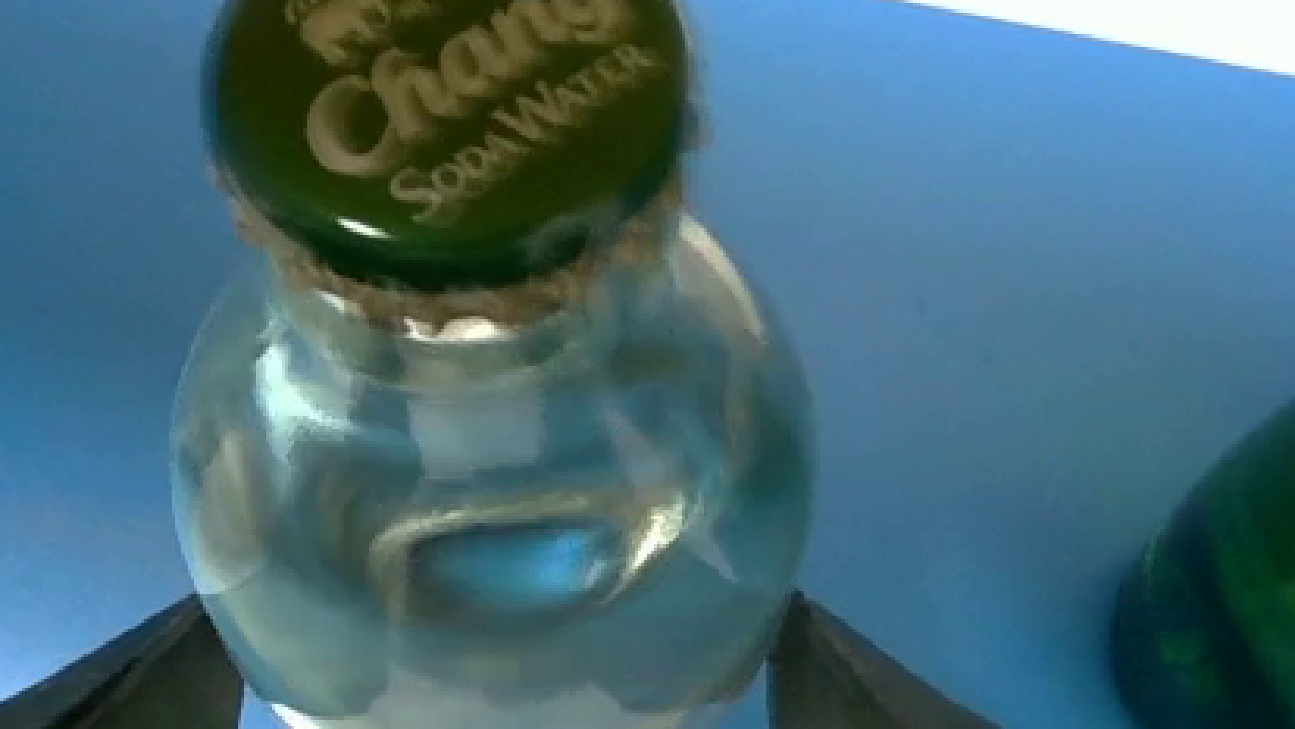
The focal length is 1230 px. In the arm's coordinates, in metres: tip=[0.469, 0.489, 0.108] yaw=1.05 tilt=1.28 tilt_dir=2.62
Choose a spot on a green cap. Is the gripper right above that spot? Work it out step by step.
Green cap: pixel (451, 79)
Where the gripper would land: (501, 625)
Gap right in the image ≈ 0.001 m
Gap up in the image ≈ 0.005 m
Image right, in the arm's axes = (cos(yaw), sin(yaw)) = (cos(1.05), sin(1.05)) = (0.498, 0.867)
Image up, in the arm's axes = (-sin(yaw), cos(yaw)) = (-0.867, 0.498)
Move = gap right × image right + gap up × image up = 0.001 × (0.498, 0.867) + 0.005 × (-0.867, 0.498) = (-0.004, 0.003) m
Goal = tip + move = (0.469, 0.489) + (-0.004, 0.003) = (0.465, 0.492) m
Distance to move = √((-0.004)² + 0.003²) = 0.005 m
Lined up (within 0.02 m)? 0.005 < 0.02, so yes
